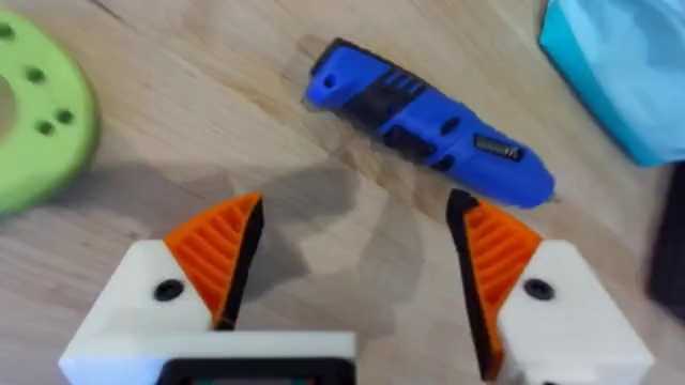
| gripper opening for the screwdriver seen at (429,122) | 45 mm |
